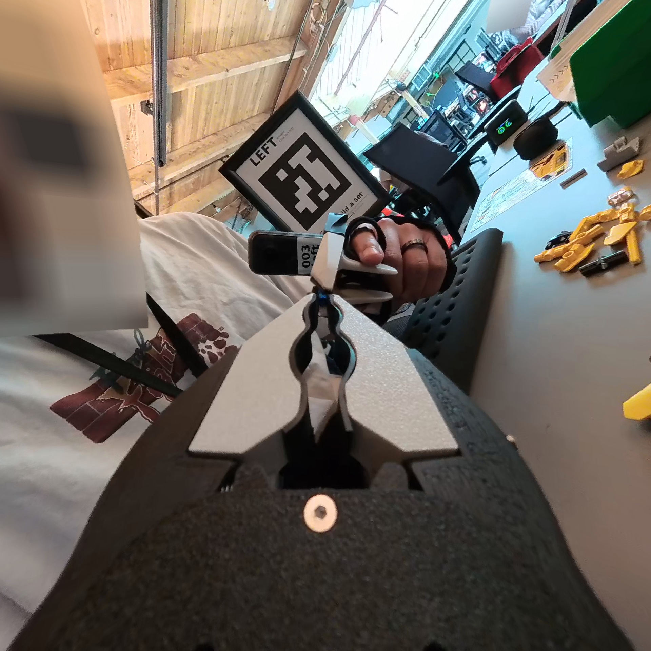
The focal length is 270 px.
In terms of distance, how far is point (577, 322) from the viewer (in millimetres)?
183

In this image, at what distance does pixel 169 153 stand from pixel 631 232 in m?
5.019

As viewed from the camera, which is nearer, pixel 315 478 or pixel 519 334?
pixel 519 334

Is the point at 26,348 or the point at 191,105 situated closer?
the point at 26,348

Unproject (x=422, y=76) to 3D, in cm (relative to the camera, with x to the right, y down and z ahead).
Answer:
(175.1, -447.9, 490.5)

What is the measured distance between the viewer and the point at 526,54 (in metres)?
2.081

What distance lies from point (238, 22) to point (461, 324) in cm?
500.1

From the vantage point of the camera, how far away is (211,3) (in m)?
2.928

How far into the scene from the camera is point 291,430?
69mm

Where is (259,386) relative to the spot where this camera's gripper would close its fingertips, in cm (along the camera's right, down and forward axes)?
(-1.9, 3.3, -7.2)

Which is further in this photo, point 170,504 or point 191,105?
point 191,105

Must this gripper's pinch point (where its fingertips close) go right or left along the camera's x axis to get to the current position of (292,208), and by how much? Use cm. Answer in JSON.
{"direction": "left", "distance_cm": 7.5}

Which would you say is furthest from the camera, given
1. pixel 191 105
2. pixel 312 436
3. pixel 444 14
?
pixel 444 14

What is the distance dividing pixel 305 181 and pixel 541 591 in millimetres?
684

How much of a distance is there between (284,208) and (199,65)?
4034 millimetres

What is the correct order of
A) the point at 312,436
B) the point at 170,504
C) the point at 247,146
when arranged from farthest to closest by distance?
the point at 247,146 > the point at 312,436 > the point at 170,504

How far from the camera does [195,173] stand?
4577mm

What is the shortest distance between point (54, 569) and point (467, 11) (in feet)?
21.991

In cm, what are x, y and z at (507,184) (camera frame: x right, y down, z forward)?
(31.1, -24.1, 46.7)

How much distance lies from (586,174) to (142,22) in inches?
156.62

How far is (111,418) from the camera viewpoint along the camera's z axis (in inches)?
9.33

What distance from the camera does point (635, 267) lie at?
0.585 ft

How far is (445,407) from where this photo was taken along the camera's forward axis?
74mm

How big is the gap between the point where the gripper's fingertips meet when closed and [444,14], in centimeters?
660.2

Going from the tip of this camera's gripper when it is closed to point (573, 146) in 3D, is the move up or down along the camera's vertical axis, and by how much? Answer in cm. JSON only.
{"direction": "up", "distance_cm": 22.7}

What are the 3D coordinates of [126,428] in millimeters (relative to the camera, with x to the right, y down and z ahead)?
(-174, 90, 238)

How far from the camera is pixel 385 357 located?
0.091m
